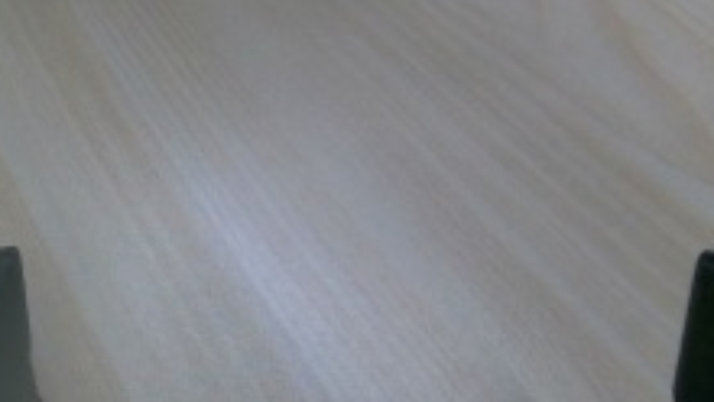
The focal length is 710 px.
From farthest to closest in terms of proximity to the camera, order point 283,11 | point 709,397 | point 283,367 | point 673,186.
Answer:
point 283,11 → point 673,186 → point 283,367 → point 709,397

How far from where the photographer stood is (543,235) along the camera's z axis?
0.491ft

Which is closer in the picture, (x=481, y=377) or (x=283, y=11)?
(x=481, y=377)

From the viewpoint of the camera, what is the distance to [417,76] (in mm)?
171

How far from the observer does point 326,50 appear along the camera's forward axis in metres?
0.174

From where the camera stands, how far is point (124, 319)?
134mm

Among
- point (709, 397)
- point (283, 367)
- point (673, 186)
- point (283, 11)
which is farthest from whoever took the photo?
point (283, 11)

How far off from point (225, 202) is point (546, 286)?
0.068 metres

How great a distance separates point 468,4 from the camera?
18.5 centimetres

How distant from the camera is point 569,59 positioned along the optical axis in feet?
0.579

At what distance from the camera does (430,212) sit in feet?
0.495

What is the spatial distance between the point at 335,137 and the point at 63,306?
6.9cm

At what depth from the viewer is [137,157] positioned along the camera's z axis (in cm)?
15.4

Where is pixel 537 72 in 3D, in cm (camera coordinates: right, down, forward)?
(4.2, -3.0, 17.4)

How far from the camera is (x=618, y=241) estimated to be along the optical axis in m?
0.150

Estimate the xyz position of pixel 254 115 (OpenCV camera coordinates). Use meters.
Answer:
(-0.024, -0.020, 0.163)

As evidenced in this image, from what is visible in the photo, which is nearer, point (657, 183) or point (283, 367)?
point (283, 367)

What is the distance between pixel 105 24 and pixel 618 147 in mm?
127

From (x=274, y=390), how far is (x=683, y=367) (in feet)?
0.221

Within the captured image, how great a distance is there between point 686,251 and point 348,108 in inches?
3.04

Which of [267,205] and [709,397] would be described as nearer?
[709,397]

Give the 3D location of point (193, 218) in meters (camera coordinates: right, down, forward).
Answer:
(-0.035, 0.004, 0.147)

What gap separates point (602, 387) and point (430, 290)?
1.41 inches
